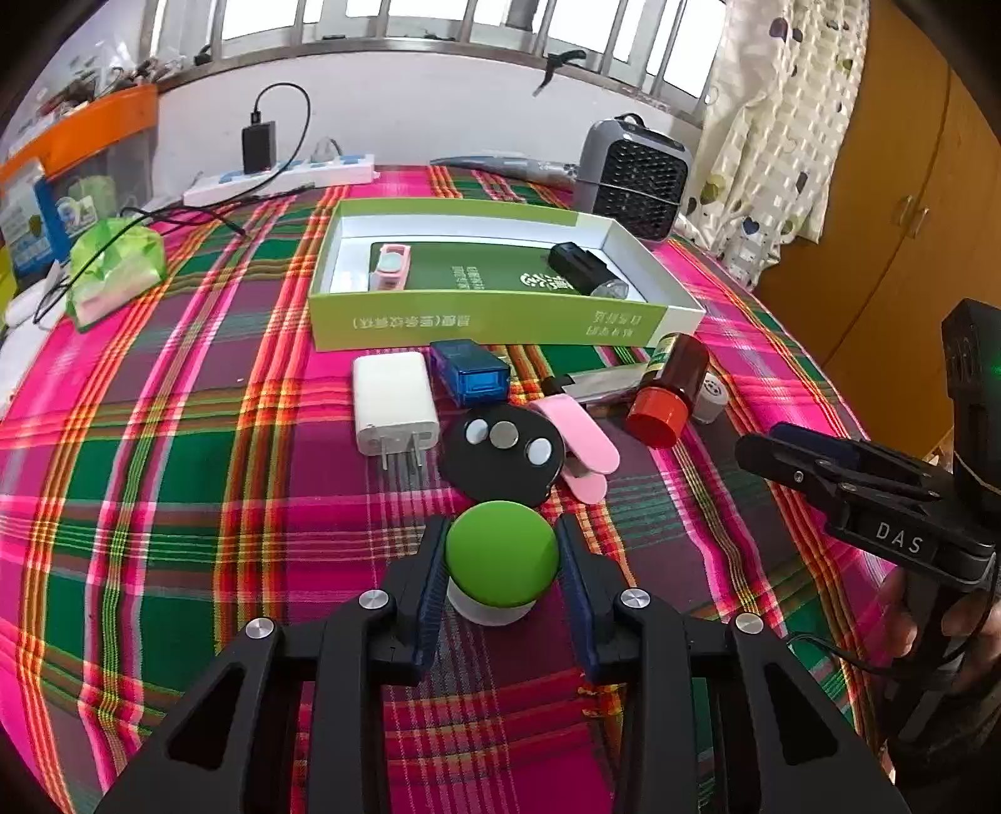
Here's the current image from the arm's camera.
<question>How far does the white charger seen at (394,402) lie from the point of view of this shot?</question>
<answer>14.6 centimeters</answer>
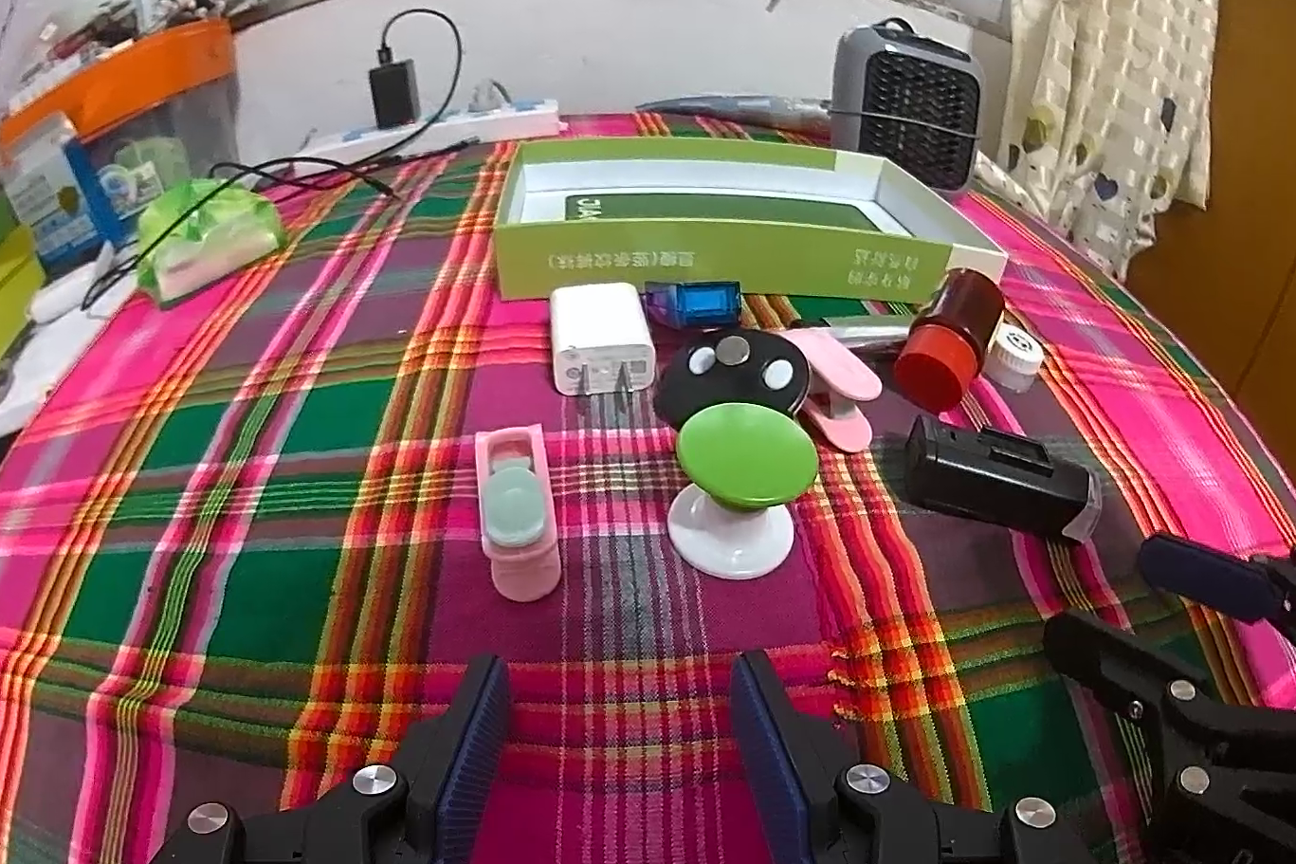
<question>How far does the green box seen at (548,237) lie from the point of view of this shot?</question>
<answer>20.8 centimeters</answer>
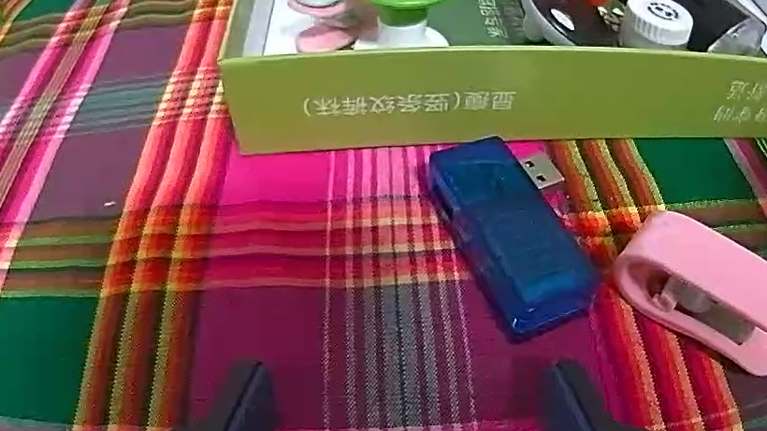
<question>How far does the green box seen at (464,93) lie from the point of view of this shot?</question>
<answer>15.5 centimeters</answer>
